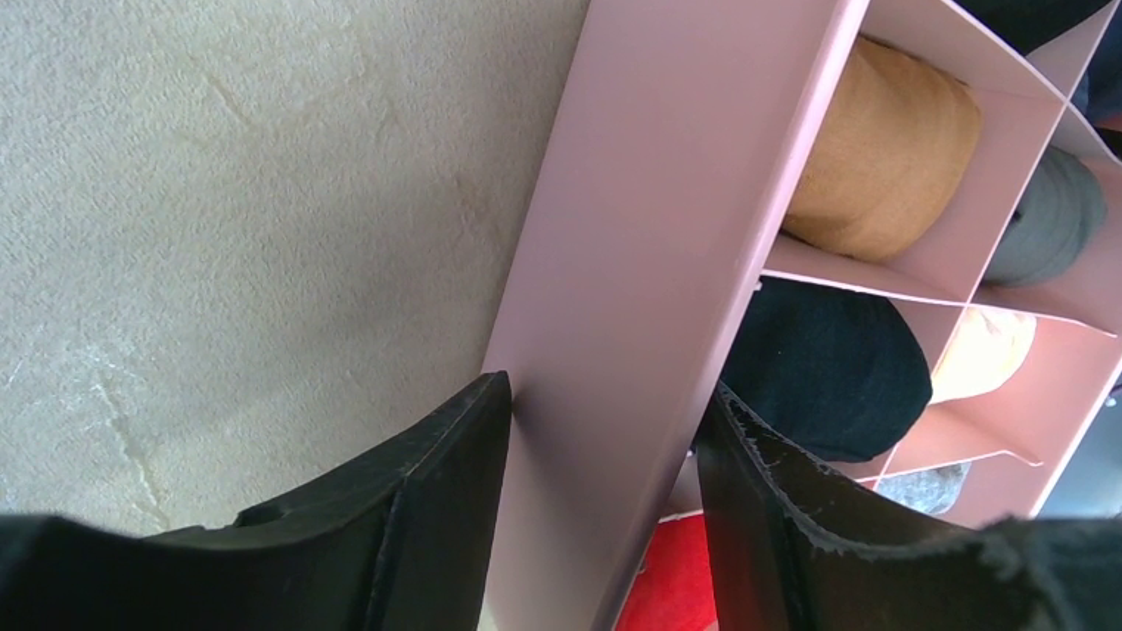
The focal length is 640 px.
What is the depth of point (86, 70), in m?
0.107
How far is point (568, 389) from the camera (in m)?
0.134
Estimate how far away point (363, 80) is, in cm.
13.1
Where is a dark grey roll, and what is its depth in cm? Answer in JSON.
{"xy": [1060, 211], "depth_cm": 21.7}
